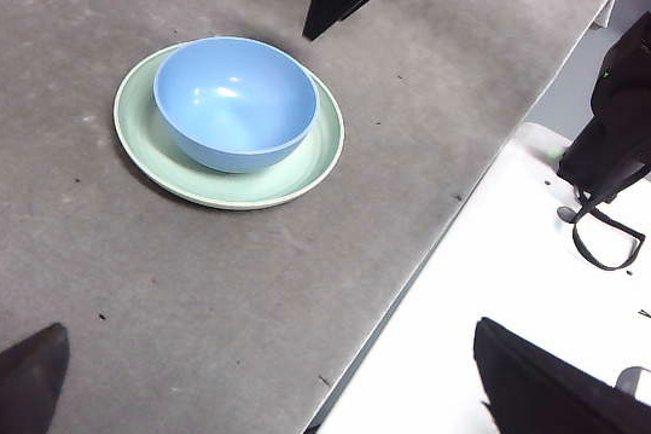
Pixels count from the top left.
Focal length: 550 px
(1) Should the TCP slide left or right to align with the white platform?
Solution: Right.
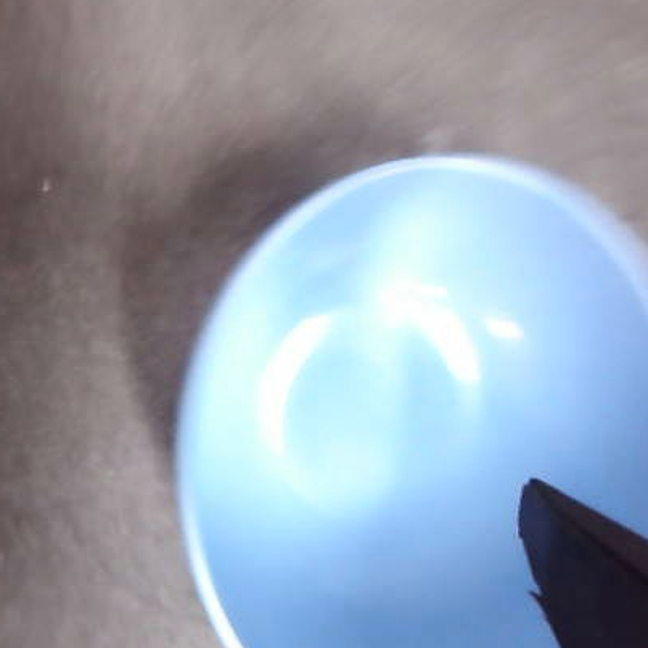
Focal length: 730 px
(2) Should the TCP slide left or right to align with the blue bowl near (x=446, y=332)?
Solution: Right.
